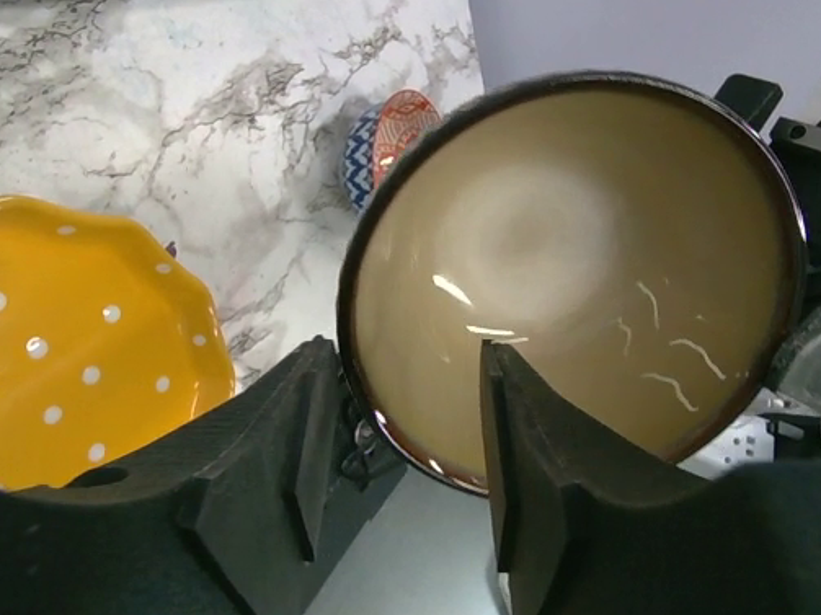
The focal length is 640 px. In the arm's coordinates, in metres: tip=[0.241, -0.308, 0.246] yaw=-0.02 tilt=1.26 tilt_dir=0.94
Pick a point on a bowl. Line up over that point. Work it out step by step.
Bowl: pixel (599, 222)
Going straight down, the gripper lands at: (364, 353)
Offset right in the image ≈ 0.042 m
Offset up in the image ≈ 0.034 m
Image right, in the arm's axes = (cos(yaw), sin(yaw)) = (cos(-0.02), sin(-0.02)) = (1.000, -0.020)
Image up, in the arm's axes = (-sin(yaw), cos(yaw)) = (0.020, 1.000)
Move = offset right × image right + offset up × image up = 0.042 × (1.000, -0.020) + 0.034 × (0.020, 1.000) = (0.043, 0.033) m
Goal = tip + move = (0.241, -0.308) + (0.043, 0.033) = (0.284, -0.275) m
Length of the move = √(0.043² + 0.033²) = 0.054 m
Lined up before the move (within 0.02 m)? 0.054 ≥ 0.02, so no
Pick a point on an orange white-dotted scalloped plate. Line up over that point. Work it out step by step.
Orange white-dotted scalloped plate: pixel (66, 345)
Going straight down, the gripper lands at: (364, 353)
Offset right in the image ≈ 0.028 m, ignoring height (the point only appears left of the landing spot because of the viewpoint)
Offset up in the image ≈ -0.007 m
Image right, in the arm's axes = (cos(yaw), sin(yaw)) = (cos(-0.02), sin(-0.02)) = (1.000, -0.020)
Image up, in the arm's axes = (-sin(yaw), cos(yaw)) = (0.020, 1.000)
Move = offset right × image right + offset up × image up = 0.028 × (1.000, -0.020) + (-0.007) × (0.020, 1.000) = (0.028, -0.008) m
Goal = tip + move = (0.241, -0.308) + (0.028, -0.008) = (0.269, -0.316) m
Length of the move = √(0.028² + (-0.008)²) = 0.029 m
Lined up before the move (within 0.02 m)? 0.029 ≥ 0.02, so no
